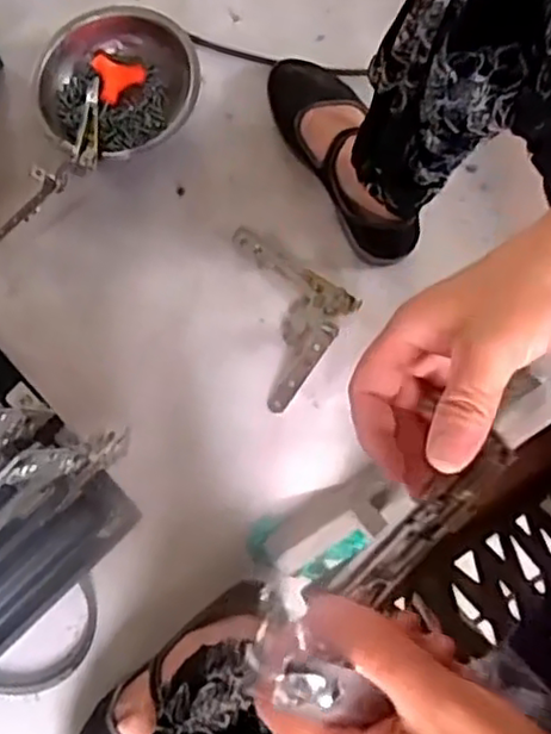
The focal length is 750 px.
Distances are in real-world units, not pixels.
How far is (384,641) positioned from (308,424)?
0.472m

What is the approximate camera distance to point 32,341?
75.5 centimetres

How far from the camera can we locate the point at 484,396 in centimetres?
33.9

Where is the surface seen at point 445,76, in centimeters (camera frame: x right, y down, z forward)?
(12.1, -21.1, 53.9)

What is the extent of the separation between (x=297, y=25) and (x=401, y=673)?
75.7 cm

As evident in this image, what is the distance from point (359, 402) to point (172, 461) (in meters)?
0.406

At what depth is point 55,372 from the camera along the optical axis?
0.750 meters

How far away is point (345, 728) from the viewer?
0.300 metres

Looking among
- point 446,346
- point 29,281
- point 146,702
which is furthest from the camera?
point 29,281

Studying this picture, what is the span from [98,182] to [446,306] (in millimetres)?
532

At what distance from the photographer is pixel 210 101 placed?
2.704 feet

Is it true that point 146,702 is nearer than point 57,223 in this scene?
Yes

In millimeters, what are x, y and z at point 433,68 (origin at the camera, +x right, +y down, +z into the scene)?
(114, -219, 542)

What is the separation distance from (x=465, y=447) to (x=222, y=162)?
55.8 centimetres

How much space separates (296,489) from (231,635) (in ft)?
0.542

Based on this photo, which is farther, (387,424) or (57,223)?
(57,223)

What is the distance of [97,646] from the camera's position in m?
0.743

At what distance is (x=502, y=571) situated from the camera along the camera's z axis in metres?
0.530

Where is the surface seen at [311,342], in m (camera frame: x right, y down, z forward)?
(0.035, -0.029, 0.791)

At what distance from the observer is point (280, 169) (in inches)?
32.74

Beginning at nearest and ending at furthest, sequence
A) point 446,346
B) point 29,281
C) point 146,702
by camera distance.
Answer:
point 446,346 < point 146,702 < point 29,281

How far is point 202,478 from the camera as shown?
0.762 m
